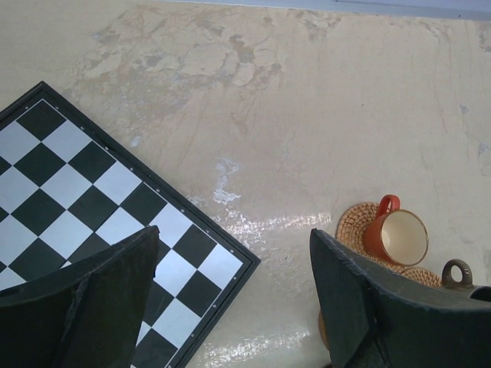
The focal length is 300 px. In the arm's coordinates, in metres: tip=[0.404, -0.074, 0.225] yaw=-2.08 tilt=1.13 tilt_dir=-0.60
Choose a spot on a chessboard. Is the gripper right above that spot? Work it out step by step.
Chessboard: pixel (77, 193)
Spot straight below the gripper: (206, 255)
Offset right in the picture ≈ -0.137 m
Offset up in the picture ≈ 0.060 m
Picture right, in the arm's axes = (cos(yaw), sin(yaw)) = (cos(-2.08), sin(-2.08)) = (-0.487, -0.873)
Picture up, in the arm's axes = (-sin(yaw), cos(yaw)) = (0.873, -0.487)
Move = offset right × picture right + offset up × picture up = -0.137 × (-0.487, -0.873) + 0.060 × (0.873, -0.487) = (0.119, 0.090) m
Target = tip + move = (0.404, -0.074) + (0.119, 0.090) = (0.523, 0.016) m
Distance to move = √(0.119² + 0.090²) = 0.149 m
Lined up (within 0.02 m)? 0.149 ≥ 0.02, so no
